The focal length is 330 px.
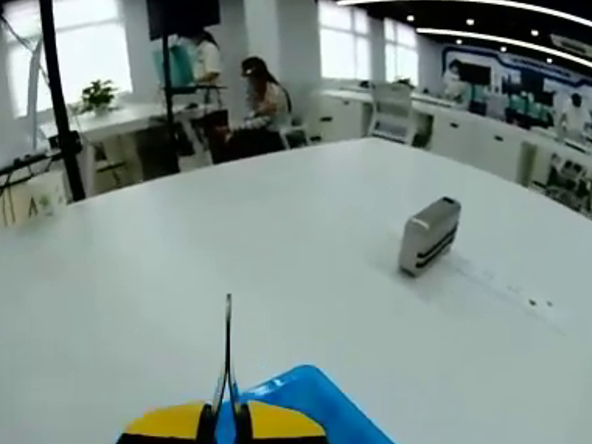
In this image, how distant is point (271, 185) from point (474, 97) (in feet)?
16.921

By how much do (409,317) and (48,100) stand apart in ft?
13.673

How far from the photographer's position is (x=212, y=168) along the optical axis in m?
0.721

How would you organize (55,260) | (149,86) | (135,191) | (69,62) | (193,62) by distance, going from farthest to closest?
(149,86) → (69,62) → (193,62) → (135,191) → (55,260)

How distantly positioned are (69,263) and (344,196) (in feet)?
1.488

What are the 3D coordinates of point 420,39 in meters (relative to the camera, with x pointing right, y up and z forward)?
(2.916, 3.923, 6.021)

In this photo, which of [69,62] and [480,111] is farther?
[480,111]

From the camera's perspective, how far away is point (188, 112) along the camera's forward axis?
6.434 feet

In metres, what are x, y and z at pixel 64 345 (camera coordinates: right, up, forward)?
(-0.206, -0.113, 0.228)

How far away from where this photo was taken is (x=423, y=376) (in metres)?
0.237

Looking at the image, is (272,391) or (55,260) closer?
(272,391)

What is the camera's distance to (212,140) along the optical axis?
2275mm

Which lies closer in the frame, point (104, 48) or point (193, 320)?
point (193, 320)

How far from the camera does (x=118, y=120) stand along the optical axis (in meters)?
1.853

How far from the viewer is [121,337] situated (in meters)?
0.251

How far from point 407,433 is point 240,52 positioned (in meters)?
4.907

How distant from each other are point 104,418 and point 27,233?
16.73 inches

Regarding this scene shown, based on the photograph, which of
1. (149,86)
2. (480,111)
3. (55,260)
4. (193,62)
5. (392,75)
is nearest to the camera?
(55,260)

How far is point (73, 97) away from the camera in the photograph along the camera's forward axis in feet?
10.240

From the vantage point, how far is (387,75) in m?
6.002

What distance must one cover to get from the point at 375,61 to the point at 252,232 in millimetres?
6314

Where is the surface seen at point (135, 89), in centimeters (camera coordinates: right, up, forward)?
(-198.8, 179.2, 366.5)

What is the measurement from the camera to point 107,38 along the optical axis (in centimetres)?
316.3
